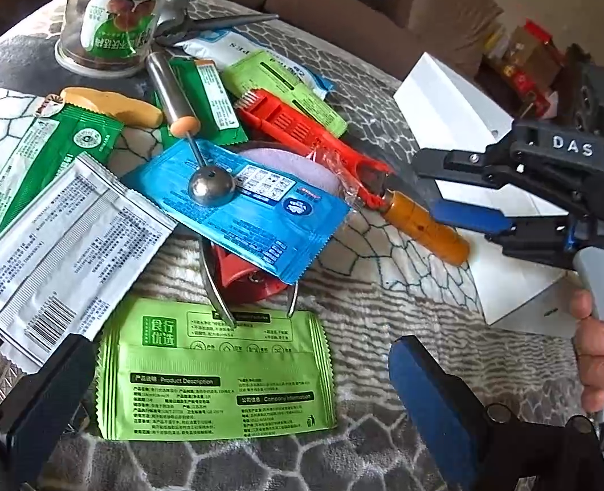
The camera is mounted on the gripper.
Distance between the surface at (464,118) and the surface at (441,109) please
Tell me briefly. About 5.3 centimeters, straight-line.
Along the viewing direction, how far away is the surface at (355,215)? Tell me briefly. Depth: 28.7 centimeters.
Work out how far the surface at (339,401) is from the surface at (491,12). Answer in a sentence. It's about 203.6 centimeters.
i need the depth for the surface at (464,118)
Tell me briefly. About 39.1 centimeters.
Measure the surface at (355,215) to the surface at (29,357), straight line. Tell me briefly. Just about 24.8 centimeters.
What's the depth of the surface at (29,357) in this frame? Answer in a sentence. That's 10.9 centimeters.
